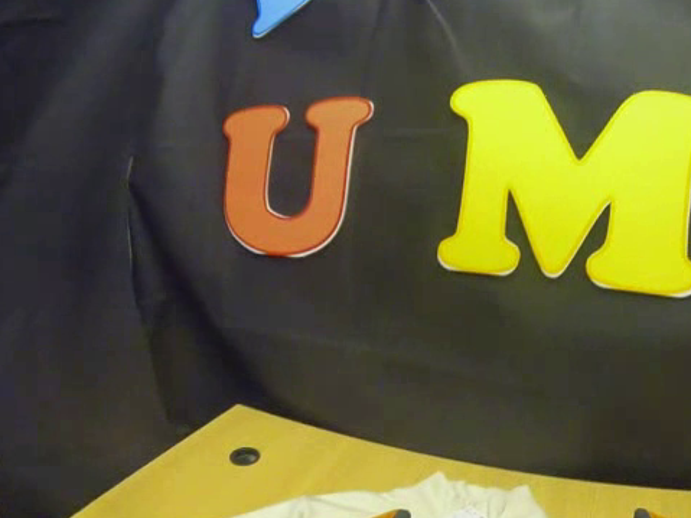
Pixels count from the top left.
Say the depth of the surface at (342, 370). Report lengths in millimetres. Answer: Roughly 836 mm from the viewpoint.
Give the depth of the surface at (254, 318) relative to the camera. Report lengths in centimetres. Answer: 94.1 cm, roughly.
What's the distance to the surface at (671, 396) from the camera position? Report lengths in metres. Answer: It's roughly 0.543 m from the lens.
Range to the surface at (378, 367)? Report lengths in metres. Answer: 0.794 m from the camera.
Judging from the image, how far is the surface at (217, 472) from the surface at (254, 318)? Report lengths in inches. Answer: 13.8 in or so.
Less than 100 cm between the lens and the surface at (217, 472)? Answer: yes
